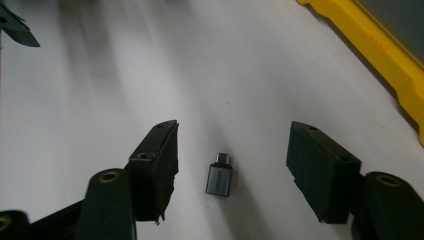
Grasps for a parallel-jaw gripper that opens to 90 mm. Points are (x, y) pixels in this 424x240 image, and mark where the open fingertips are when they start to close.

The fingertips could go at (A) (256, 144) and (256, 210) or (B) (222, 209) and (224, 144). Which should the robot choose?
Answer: B

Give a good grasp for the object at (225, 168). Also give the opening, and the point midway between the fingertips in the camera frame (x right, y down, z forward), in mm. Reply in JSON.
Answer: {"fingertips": [[192, 172], [248, 176]], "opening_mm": 37, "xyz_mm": [5, 35, 141]}

